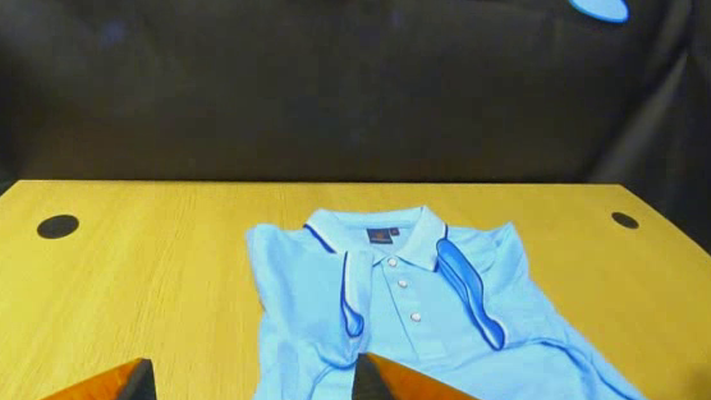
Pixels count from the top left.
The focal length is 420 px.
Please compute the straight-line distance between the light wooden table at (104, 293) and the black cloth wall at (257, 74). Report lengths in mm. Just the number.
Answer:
323
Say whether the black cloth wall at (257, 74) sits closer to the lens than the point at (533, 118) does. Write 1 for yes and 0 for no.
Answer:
1
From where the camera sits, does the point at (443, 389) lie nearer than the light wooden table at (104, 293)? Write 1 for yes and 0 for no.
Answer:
1
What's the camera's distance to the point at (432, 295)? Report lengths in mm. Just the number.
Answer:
365
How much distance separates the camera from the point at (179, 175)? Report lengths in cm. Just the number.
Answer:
50.0
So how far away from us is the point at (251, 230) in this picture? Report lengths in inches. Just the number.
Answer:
15.7
